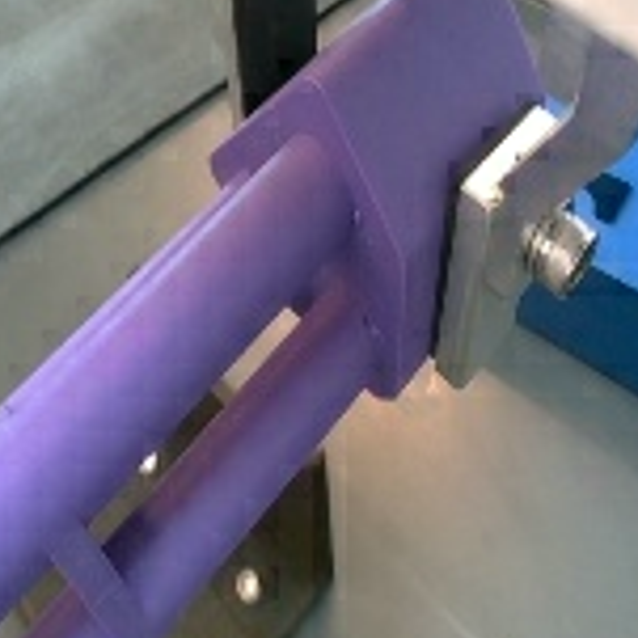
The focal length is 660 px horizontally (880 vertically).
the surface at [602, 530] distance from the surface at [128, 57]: 15.5 inches
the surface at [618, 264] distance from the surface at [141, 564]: 11.1 inches
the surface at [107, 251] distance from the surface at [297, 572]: 8.7 inches
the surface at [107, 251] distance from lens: 16.9 inches
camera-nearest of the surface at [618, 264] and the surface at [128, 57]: the surface at [618, 264]
